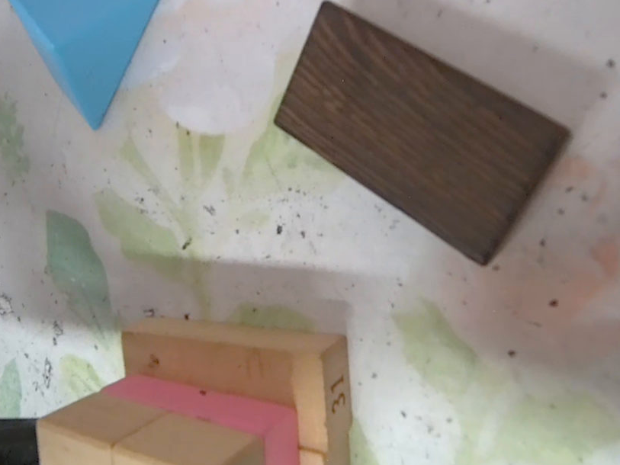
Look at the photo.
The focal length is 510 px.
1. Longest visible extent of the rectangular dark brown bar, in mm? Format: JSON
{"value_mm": 59}
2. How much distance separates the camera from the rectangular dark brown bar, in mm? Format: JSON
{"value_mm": 106}
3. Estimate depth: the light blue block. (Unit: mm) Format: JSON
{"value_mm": 150}
